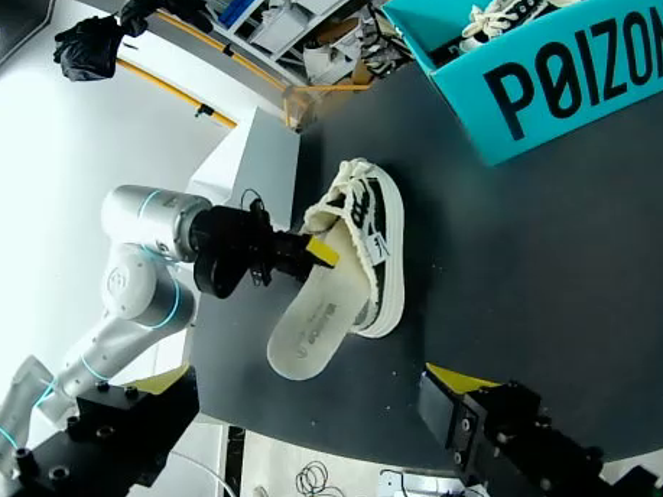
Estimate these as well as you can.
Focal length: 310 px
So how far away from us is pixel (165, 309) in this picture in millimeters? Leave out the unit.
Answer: 372
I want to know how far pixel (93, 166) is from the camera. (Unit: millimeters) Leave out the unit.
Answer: 1325
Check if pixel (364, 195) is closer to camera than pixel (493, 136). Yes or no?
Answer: no
